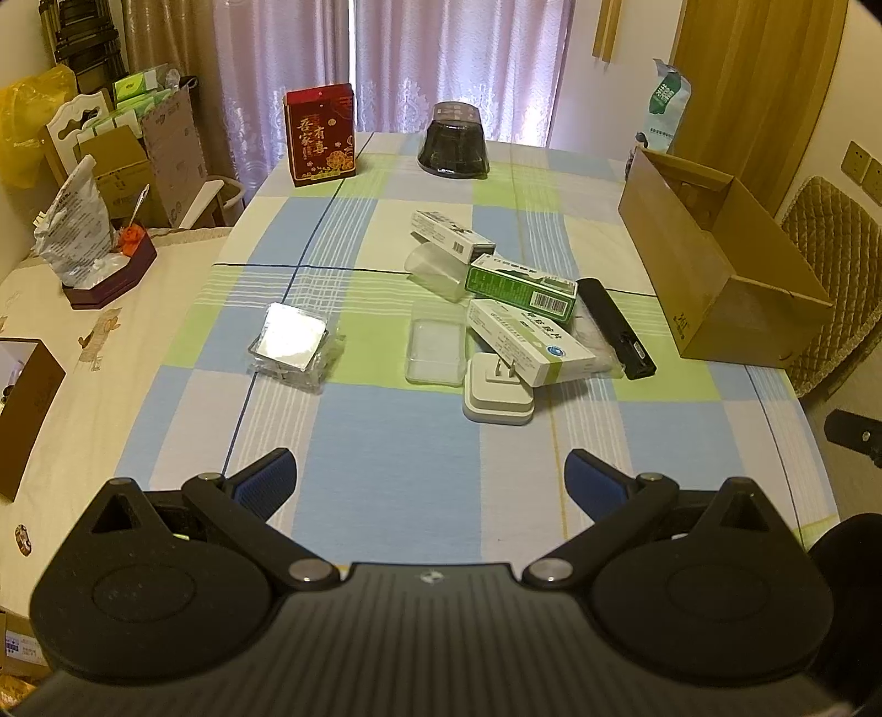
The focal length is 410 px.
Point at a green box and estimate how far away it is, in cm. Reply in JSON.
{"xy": [521, 287], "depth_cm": 40.6}
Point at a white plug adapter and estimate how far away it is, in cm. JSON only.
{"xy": [500, 390], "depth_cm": 35.3}
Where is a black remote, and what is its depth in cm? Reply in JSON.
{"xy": [613, 326], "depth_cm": 43.9}
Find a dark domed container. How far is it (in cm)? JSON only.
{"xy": [453, 140], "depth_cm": 62.4}
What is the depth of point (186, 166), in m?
1.102
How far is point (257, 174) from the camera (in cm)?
161.6
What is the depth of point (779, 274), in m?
0.440
